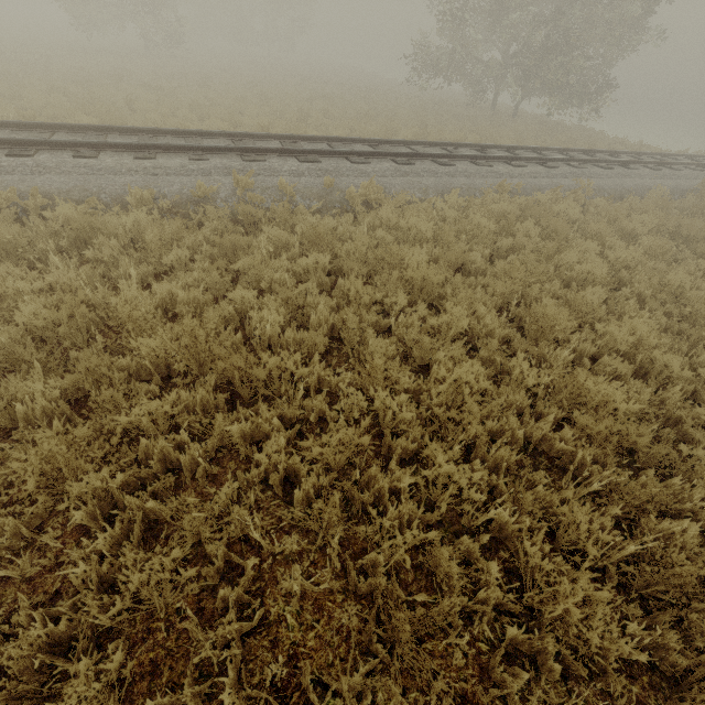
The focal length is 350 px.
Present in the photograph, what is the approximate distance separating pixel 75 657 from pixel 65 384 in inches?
94.3

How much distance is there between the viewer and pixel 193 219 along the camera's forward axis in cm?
685

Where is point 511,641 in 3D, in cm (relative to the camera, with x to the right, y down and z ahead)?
(113, 205, 250)

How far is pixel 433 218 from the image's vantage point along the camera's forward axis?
7375 mm

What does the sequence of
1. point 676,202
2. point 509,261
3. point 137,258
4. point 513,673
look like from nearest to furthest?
point 513,673, point 137,258, point 509,261, point 676,202

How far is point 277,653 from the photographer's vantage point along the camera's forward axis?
235 centimetres

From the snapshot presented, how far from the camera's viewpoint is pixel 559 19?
16.8 metres

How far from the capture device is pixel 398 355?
4.31 meters

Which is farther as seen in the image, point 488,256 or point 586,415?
point 488,256

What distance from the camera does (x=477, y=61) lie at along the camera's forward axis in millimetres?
22406

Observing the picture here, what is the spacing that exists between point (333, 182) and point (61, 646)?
8.31 m

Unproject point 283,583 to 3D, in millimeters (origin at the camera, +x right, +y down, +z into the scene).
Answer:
(-492, 1648, 2518)

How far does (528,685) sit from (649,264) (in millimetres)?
8068

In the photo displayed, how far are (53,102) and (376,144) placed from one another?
10.6 meters

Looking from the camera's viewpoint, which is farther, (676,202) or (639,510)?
(676,202)

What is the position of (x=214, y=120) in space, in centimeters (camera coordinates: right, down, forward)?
(-475, -797, 1212)

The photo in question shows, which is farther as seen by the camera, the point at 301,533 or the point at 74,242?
the point at 74,242

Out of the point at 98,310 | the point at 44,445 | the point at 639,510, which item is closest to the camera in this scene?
the point at 44,445

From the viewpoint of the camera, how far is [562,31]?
1708cm

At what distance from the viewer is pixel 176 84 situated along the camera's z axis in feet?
59.0

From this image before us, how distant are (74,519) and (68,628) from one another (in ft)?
2.22

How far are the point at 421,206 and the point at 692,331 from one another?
5458mm

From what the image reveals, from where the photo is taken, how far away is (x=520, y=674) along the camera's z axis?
7.45 ft
